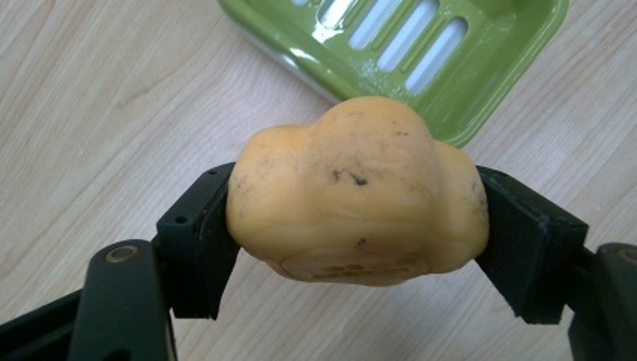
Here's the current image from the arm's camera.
Along the camera's viewing axis, the green slotted soap dish at (419, 51) is 6 inches out.
Of point (607, 236) and the lumpy orange-yellow soap bar at (358, 193), the one farther from the camera is point (607, 236).
The real-world distance between the green slotted soap dish at (419, 51) and the lumpy orange-yellow soap bar at (358, 193) is approximately 5 inches.
Point (625, 154) is at a depth of 7 inches.
Given point (526, 253) and point (520, 342), the farther one from the lens is point (520, 342).
Measured from the camera, point (229, 230) is 3 inches away.
